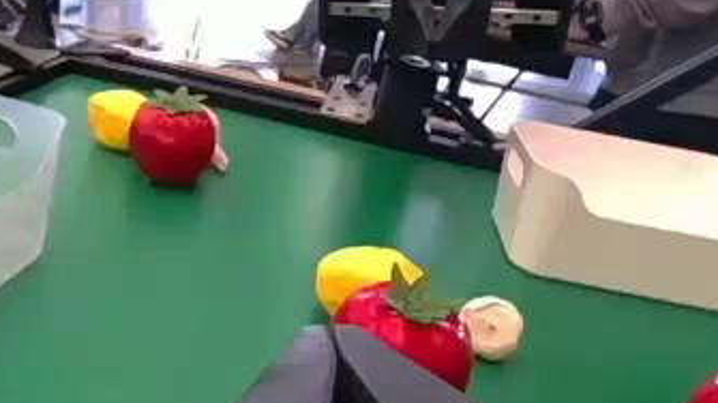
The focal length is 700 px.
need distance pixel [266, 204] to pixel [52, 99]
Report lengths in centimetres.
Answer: Roughly 27.5 cm.
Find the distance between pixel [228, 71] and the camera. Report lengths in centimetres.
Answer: Roughly 85.1 cm.
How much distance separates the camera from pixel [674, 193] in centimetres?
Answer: Roughly 65.7 cm.
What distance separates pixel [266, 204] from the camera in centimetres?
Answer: Roughly 53.9 cm.
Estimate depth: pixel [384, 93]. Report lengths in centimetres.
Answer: Roughly 73.2 cm.
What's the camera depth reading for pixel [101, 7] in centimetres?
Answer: Roughly 454.3 cm.
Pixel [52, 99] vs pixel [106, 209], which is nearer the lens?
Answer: Pixel [106, 209].
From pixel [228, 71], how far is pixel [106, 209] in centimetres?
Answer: Roughly 41.6 cm.
